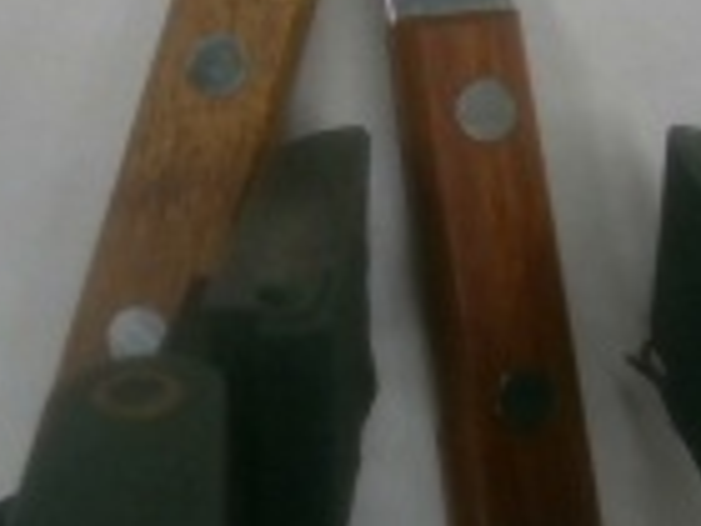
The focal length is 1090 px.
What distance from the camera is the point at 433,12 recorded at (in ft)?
0.339

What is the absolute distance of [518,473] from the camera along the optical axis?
0.105 metres

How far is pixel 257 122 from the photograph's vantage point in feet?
0.341

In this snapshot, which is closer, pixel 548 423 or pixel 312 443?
pixel 312 443

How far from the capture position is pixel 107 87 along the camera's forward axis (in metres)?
0.117

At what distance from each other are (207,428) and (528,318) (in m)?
0.045

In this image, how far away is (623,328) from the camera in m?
0.116

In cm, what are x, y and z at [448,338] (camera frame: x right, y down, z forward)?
(1.0, 0.7, 10.7)

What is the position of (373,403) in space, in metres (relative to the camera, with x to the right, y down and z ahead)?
(0.003, 0.014, 0.117)

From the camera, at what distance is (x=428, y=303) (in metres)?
0.110

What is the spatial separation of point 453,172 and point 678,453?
40 millimetres

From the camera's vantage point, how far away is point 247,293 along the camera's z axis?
2.89 inches

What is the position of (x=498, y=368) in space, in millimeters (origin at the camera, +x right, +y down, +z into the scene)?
(14, 10, 104)

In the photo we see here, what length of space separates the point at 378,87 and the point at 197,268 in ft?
0.091

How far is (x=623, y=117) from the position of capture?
11.4cm

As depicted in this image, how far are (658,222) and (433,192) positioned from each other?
0.088ft

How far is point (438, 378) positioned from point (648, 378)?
23 mm

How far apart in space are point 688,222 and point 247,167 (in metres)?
0.042

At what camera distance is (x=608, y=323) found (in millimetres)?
116
